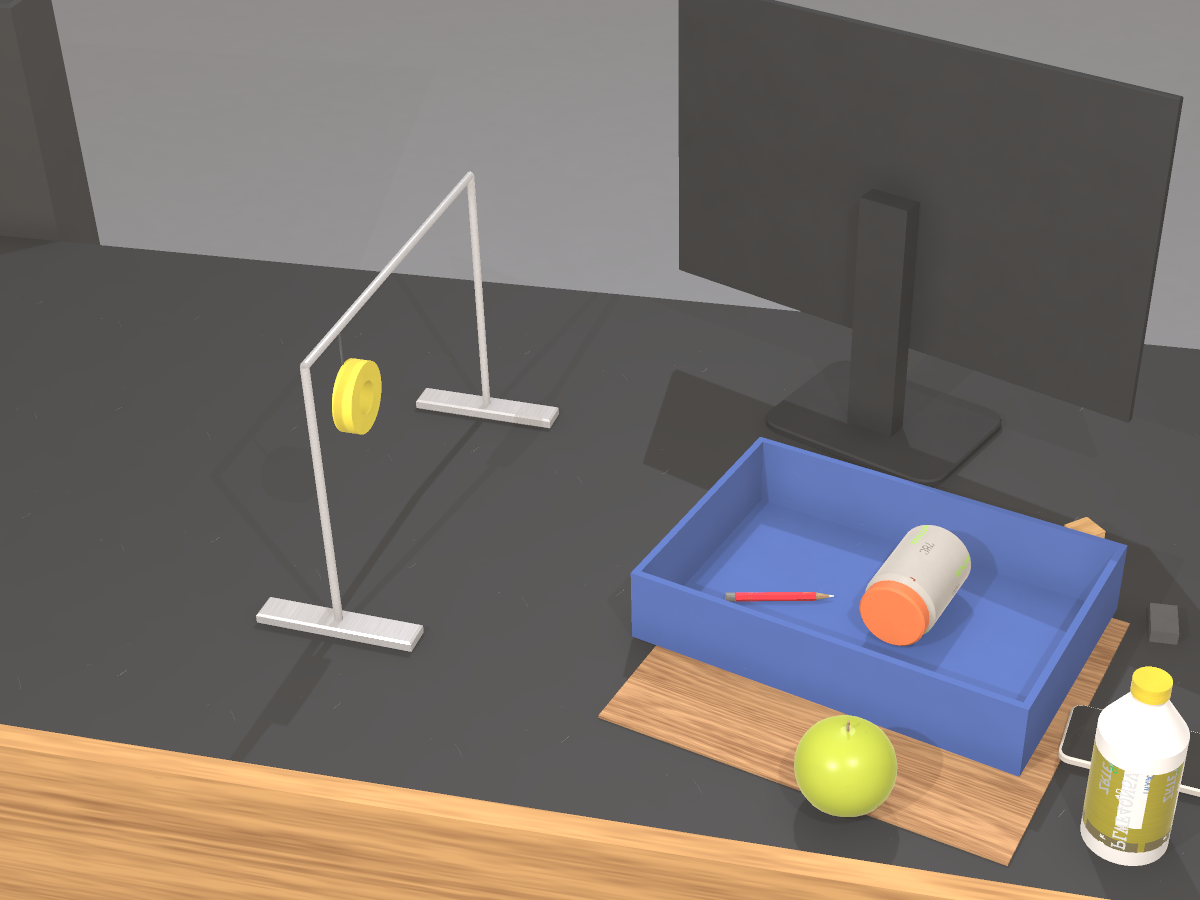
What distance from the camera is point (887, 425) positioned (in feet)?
6.440

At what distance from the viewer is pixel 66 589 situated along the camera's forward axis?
1799mm

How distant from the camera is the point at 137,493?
1.935 metres

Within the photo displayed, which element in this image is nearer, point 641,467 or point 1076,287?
point 1076,287

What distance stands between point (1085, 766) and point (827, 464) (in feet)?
1.358

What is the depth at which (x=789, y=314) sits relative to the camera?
2217 mm

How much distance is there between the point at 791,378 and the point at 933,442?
0.208m

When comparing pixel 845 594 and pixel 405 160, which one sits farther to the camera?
pixel 405 160

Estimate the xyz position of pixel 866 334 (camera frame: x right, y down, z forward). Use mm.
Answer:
(281, -122, 1924)

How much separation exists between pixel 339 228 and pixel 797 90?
2714 millimetres

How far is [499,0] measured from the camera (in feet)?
18.864

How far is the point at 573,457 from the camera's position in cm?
197.0

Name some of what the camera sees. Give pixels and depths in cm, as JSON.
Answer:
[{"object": "monitor", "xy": [921, 218], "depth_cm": 184.4}]

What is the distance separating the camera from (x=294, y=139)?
16.062 feet

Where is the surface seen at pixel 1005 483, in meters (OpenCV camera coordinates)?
(0.425, 0.035, 1.907)

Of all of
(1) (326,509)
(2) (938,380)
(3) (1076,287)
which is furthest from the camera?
(2) (938,380)

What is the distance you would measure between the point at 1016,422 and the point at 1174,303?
219.9cm

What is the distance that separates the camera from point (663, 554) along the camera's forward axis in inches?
67.12
